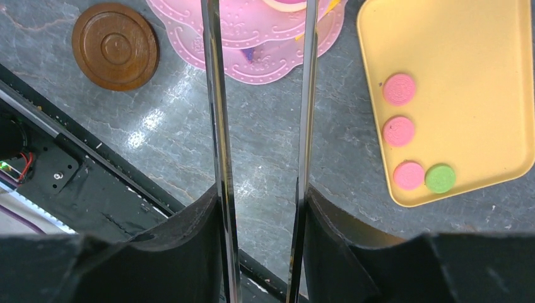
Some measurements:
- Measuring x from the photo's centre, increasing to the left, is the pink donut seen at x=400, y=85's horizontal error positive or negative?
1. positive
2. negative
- 2
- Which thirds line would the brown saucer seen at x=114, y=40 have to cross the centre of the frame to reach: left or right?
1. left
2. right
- 2
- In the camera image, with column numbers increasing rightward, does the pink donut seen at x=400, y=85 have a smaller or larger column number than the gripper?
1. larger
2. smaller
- 1
